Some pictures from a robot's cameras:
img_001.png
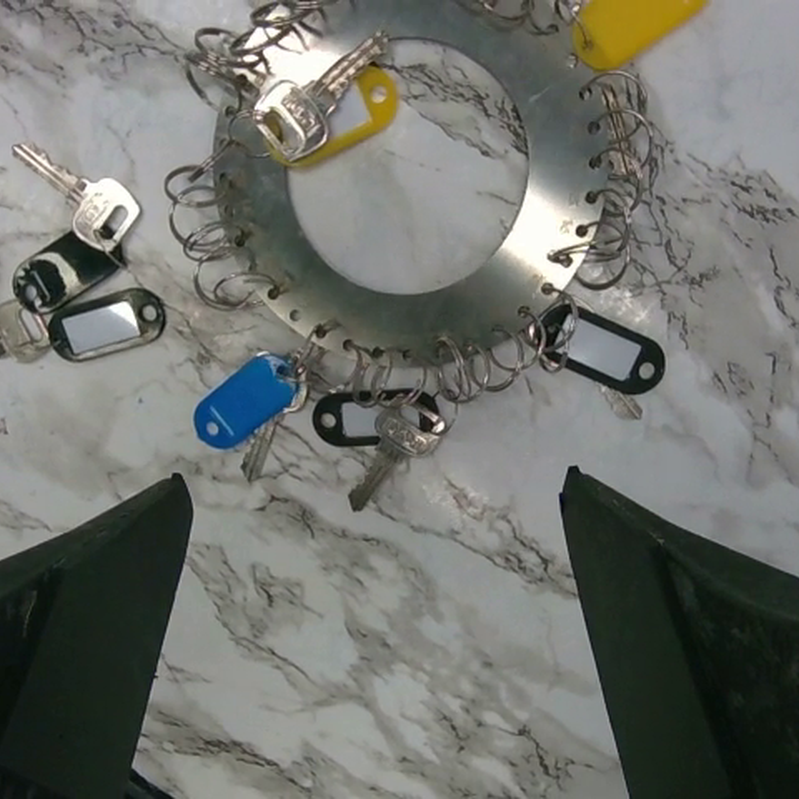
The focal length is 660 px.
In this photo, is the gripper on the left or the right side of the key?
Right
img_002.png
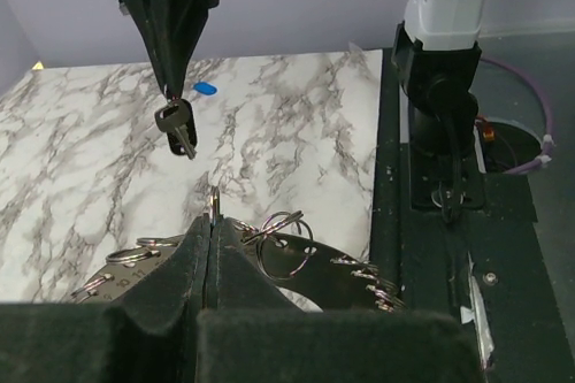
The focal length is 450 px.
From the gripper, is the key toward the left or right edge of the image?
Left
